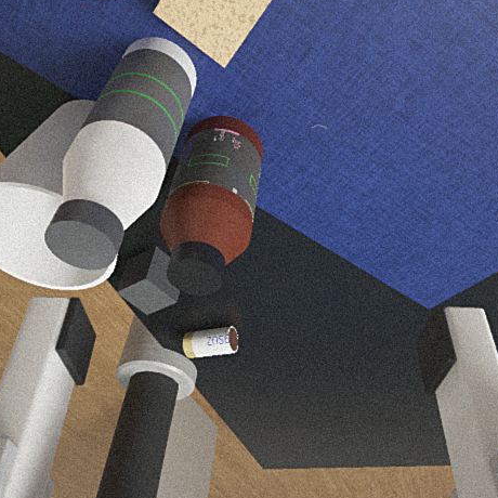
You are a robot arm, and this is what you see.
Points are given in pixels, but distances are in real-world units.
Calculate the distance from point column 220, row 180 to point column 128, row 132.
6.7 cm
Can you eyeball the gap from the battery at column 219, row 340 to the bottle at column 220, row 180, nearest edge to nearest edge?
17.9 cm
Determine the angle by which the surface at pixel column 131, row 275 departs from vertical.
0 deg
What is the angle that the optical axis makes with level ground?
43 deg
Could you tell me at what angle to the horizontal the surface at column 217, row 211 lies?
59 deg
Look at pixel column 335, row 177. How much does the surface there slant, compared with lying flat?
0 deg
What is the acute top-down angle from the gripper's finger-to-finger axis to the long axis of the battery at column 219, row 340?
21 deg
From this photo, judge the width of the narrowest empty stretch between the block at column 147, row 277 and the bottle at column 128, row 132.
13.6 cm
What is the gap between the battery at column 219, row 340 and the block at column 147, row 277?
7.2 cm
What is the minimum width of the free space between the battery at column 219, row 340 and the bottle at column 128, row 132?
23.9 cm
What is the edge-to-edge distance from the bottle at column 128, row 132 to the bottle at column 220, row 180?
1.6 cm
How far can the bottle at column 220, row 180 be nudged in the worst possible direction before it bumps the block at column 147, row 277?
9.5 cm
